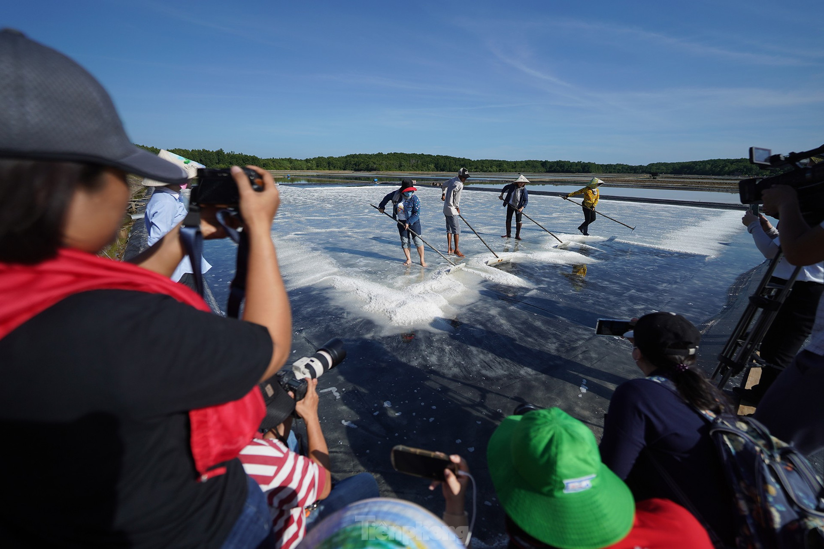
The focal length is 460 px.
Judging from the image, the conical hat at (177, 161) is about 0.34 metres long.
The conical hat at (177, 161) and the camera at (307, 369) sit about 1.68 metres from each other.
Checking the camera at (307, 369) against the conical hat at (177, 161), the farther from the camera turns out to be the conical hat.
